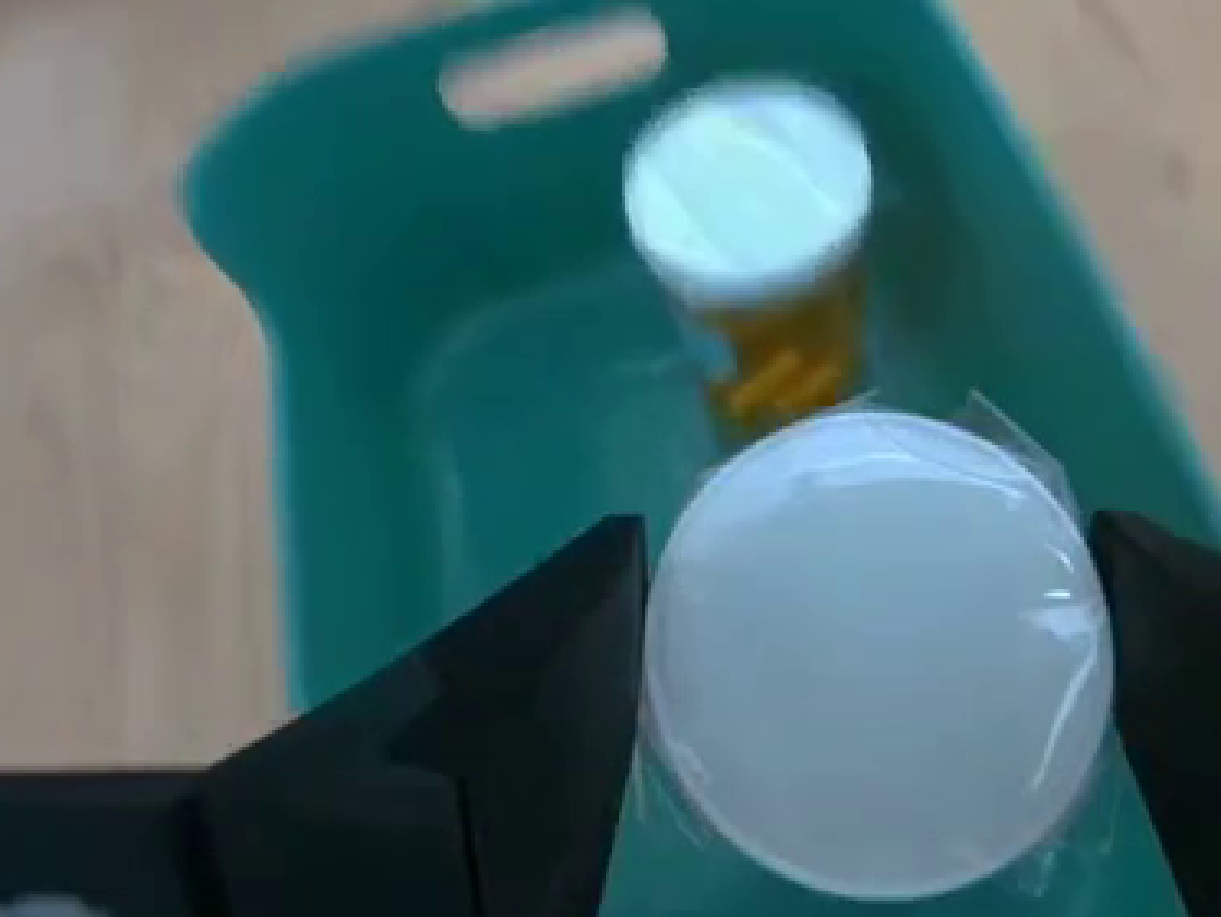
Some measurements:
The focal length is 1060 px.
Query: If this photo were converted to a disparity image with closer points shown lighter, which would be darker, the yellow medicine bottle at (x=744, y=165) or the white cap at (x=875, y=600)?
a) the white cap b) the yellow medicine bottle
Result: b
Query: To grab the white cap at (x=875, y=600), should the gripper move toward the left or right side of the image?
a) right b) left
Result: a
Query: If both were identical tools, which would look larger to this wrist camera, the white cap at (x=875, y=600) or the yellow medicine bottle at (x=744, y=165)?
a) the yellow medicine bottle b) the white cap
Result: b
